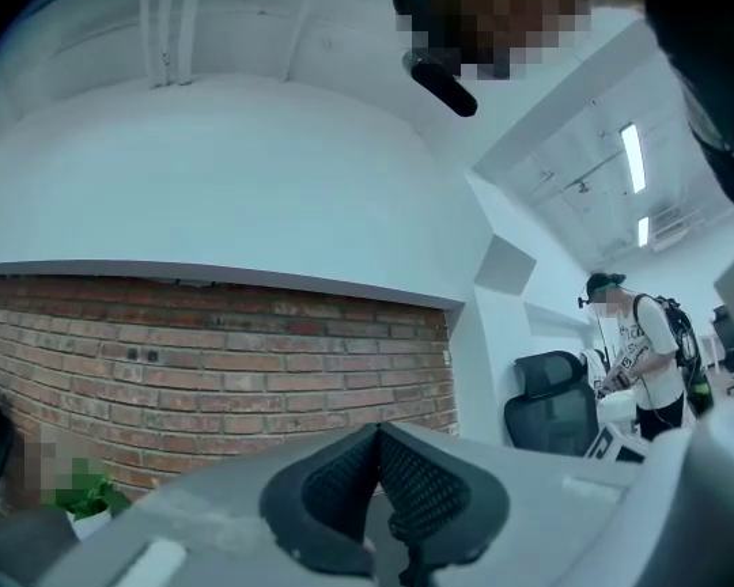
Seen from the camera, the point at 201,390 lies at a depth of 16.6 in.
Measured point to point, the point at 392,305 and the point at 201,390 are 26.9 in apart.
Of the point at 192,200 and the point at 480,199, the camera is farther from the point at 480,199.
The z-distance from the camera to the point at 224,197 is 21.0 in.
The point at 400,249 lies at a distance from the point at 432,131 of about 46.0 in.
